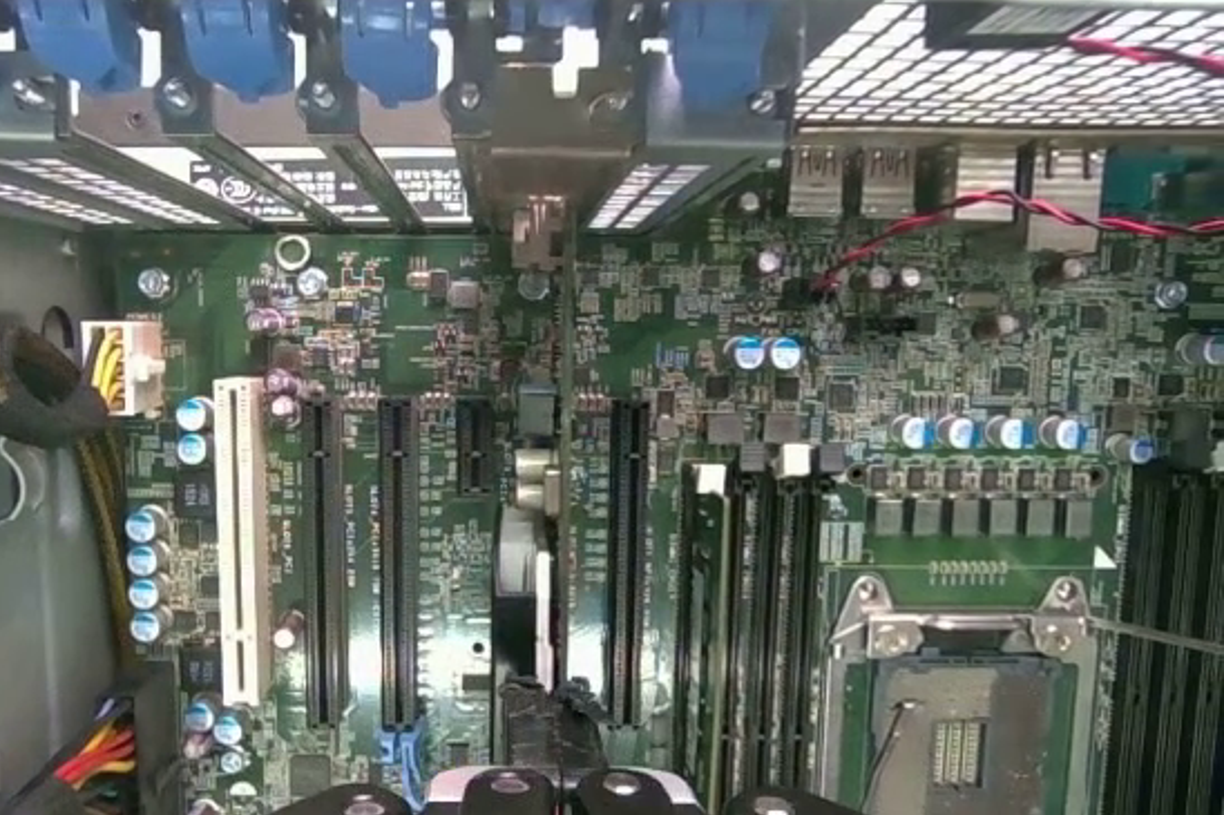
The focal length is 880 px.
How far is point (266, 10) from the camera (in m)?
0.107
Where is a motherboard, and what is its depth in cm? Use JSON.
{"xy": [720, 485], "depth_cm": 22.0}
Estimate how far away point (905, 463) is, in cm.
23.8
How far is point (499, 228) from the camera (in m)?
0.222
